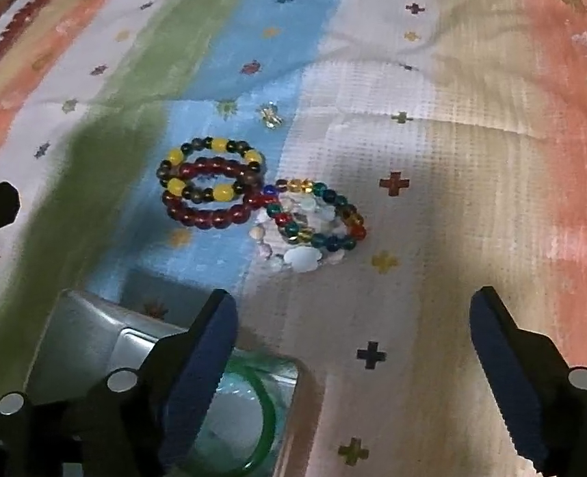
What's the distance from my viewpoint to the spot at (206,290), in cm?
That's 27.1 centimeters.
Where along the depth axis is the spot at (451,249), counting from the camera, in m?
It's roughly 0.248 meters from the lens.
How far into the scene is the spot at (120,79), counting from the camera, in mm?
390 millimeters from the camera.
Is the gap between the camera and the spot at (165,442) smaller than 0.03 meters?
nope
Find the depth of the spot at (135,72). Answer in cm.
39.2 centimeters or so.
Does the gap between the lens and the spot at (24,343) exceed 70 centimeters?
nope
